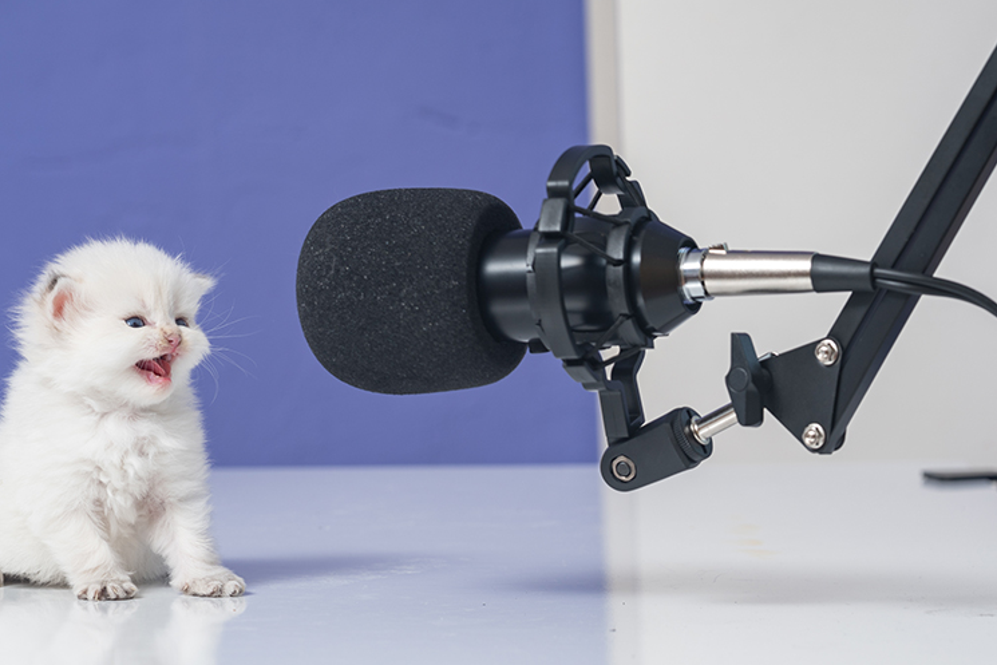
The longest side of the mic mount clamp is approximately 118 mm.
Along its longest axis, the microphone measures 199 mm.
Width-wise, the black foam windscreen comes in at 73 mm.
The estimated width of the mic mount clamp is 54 mm.
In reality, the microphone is 59 mm wide.
